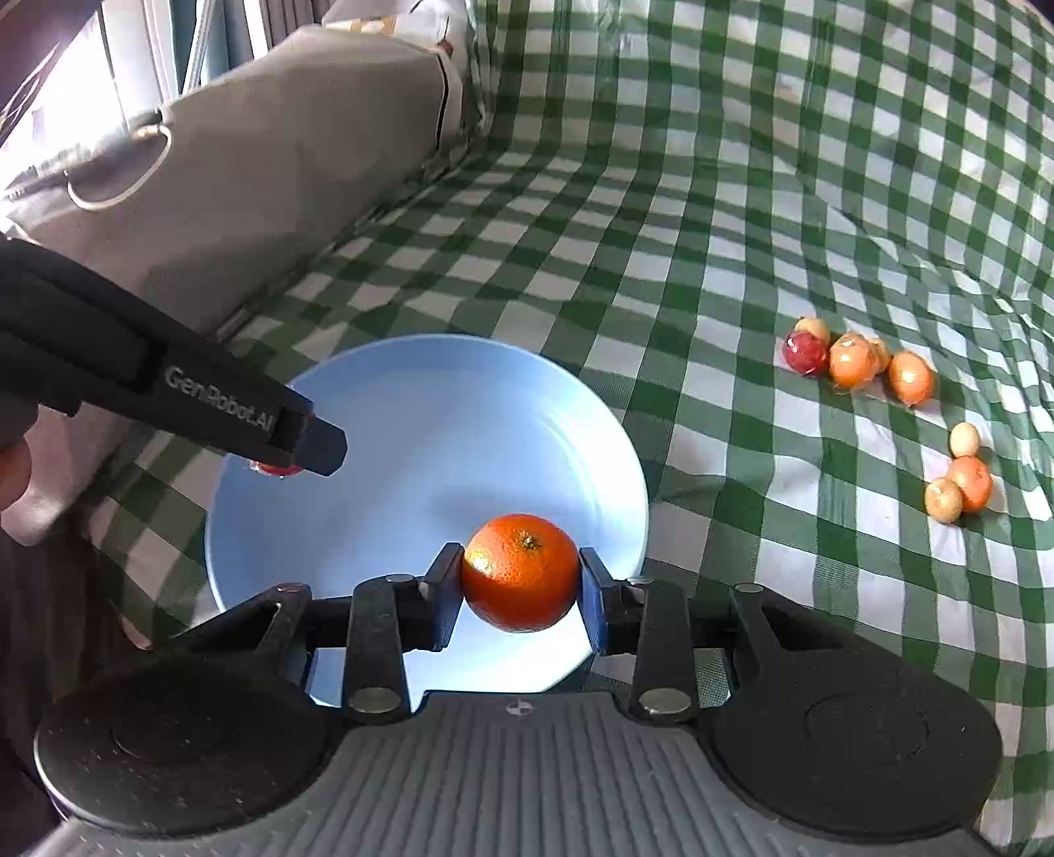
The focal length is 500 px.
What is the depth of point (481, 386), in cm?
25.9
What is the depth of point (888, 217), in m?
0.390
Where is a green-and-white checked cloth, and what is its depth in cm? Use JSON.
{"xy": [690, 177], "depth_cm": 44.7}
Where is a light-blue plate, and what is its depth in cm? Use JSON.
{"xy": [462, 430], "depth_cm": 24.9}
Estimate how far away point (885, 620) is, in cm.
18.4
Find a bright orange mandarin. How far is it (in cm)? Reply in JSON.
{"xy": [521, 575], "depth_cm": 12.3}
